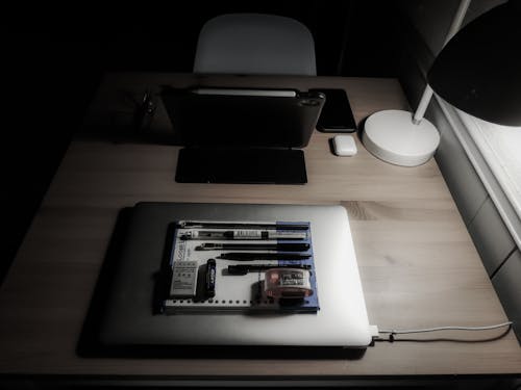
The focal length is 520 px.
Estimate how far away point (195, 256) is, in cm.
73.3
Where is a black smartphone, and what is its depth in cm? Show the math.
Location: (336, 112)
Endpoints: (329, 88), (341, 132)
Size in the image = sqrt((341 - 329)**2 + (132 - 88)**2) = 46 px
Real size ~ 8.7 cm
Distance from the camera = focal length * real size / size in the image = 520 * 8.7 / 46 = 98.3 cm
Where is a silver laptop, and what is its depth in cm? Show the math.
Location: (236, 326)
Endpoints: (113, 284), (361, 286)
Size in the image = sqrt((361 - 113)**2 + (286 - 284)**2) = 248 px
Real size ~ 33.3 cm
Distance from the camera = focal length * real size / size in the image = 520 * 33.3 / 248 = 69.8 cm
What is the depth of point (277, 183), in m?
0.868
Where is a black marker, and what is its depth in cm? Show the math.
Location: (243, 225)
Endpoints: (177, 224), (308, 226)
Size in the image = sqrt((308 - 177)**2 + (226 - 224)**2) = 131 px
Real size ~ 19.5 cm
Distance from the camera = focal length * real size / size in the image = 520 * 19.5 / 131 = 77.4 cm
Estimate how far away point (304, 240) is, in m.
0.755
